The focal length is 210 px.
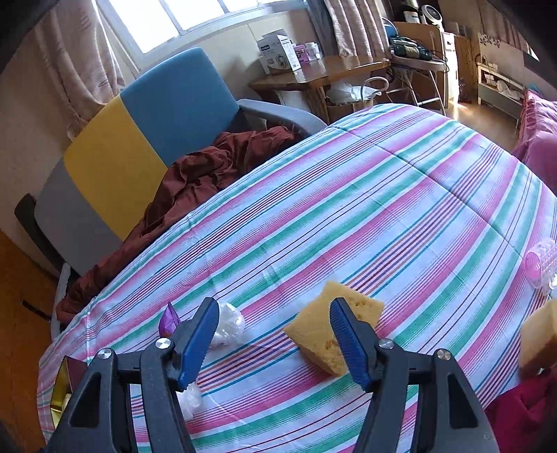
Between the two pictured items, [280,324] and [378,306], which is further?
[280,324]

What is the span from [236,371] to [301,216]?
206 millimetres

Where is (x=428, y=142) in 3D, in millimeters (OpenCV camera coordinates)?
(273, -178, 275)

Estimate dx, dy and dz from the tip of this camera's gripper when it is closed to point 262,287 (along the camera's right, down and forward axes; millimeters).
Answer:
(-14, 14, 114)

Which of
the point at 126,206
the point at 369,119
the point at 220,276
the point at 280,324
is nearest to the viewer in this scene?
the point at 280,324

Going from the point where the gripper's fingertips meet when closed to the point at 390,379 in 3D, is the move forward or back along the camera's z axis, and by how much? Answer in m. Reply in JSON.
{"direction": "back", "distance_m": 0.076}

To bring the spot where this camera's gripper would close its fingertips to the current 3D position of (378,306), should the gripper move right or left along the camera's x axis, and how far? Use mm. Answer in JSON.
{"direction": "right", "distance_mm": 88}

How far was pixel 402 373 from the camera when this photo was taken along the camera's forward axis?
0.05 meters

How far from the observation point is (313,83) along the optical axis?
0.59 metres

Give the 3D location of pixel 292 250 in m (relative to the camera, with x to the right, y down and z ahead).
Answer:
(0.023, 0.009, 0.257)

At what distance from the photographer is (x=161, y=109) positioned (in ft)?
2.06

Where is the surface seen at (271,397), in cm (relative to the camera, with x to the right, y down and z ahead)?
(-0.3, 14.7, 16.6)

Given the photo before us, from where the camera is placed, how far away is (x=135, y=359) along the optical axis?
6.2cm

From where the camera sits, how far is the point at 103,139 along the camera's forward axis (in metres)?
0.58

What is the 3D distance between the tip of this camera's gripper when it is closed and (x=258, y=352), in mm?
104

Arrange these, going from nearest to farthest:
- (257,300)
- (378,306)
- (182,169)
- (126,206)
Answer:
(378,306) → (257,300) → (182,169) → (126,206)

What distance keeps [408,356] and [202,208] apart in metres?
0.38

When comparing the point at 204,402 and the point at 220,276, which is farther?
the point at 220,276

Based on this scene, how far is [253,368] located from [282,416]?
0.06 m

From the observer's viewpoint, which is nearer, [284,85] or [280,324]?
[280,324]

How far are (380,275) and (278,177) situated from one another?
0.23 meters

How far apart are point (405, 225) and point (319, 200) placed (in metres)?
0.12

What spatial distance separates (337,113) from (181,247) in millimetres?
814

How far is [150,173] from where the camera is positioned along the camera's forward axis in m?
0.73

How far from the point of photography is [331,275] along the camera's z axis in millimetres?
221

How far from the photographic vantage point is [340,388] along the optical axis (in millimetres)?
151

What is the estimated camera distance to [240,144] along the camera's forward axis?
1.750 ft
